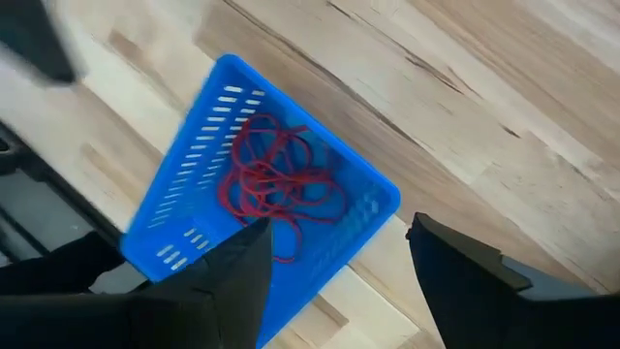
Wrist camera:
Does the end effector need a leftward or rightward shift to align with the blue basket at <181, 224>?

Left.

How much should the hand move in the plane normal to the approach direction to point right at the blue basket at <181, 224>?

11.4 cm to the left, then 6.3 cm down.

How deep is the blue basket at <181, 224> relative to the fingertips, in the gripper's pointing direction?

Around 11.6 cm.

